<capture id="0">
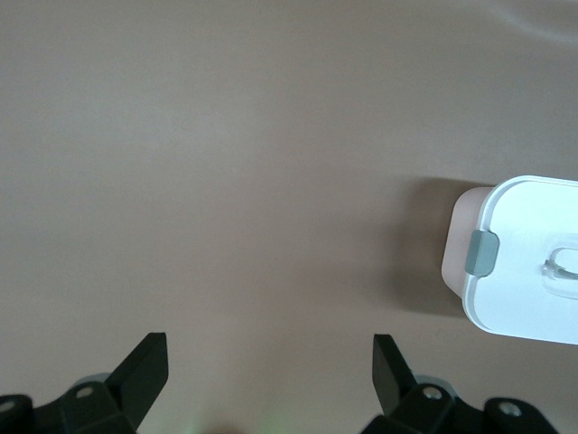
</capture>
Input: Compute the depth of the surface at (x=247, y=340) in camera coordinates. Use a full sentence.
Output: The camera sees the surface at (x=247, y=340) at a depth of 0.665 metres.
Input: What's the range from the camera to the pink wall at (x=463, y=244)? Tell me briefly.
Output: The pink wall at (x=463, y=244) sits 0.552 metres from the camera.
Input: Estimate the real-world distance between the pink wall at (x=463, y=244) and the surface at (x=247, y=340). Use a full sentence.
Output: From the pink wall at (x=463, y=244) to the surface at (x=247, y=340) it is 0.419 metres.
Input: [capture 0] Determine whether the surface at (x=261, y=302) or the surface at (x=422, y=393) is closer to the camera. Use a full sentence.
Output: Between the surface at (x=261, y=302) and the surface at (x=422, y=393), the one that comes first in depth is the surface at (x=422, y=393).
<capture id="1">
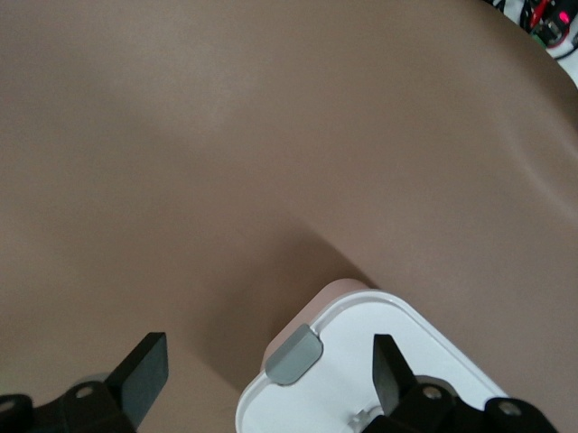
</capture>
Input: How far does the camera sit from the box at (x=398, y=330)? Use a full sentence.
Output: Along the camera's viewing axis, the box at (x=398, y=330) is 0.357 metres out.
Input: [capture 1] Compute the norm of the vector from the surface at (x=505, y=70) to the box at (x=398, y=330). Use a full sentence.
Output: From the surface at (x=505, y=70) to the box at (x=398, y=330) it is 0.390 metres.
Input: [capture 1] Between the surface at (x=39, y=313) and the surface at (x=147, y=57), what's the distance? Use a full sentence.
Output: Taking depth into account, the surface at (x=39, y=313) and the surface at (x=147, y=57) are 0.391 metres apart.
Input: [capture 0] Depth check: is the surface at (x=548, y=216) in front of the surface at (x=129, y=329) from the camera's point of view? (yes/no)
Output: yes
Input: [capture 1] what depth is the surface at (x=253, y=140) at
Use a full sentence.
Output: From where the picture was taken, the surface at (x=253, y=140) is about 0.478 metres away.
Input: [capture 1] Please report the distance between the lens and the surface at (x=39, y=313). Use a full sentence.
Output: The surface at (x=39, y=313) appears at a camera distance of 0.498 metres.
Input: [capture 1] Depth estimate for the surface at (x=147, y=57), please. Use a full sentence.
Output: From the lens, the surface at (x=147, y=57) is about 0.460 metres away.
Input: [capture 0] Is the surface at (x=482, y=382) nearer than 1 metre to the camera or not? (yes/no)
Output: yes
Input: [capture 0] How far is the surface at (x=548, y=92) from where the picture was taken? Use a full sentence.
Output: Along the camera's viewing axis, the surface at (x=548, y=92) is 0.621 metres out.
